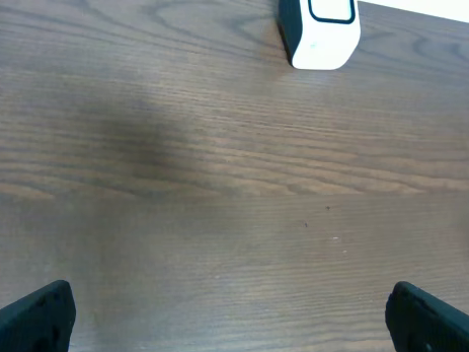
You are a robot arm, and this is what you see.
- Find: distance between gripper tips and the white barcode scanner at column 319, row 21.
[a] 99 centimeters [b] 40 centimeters [c] 63 centimeters
- b
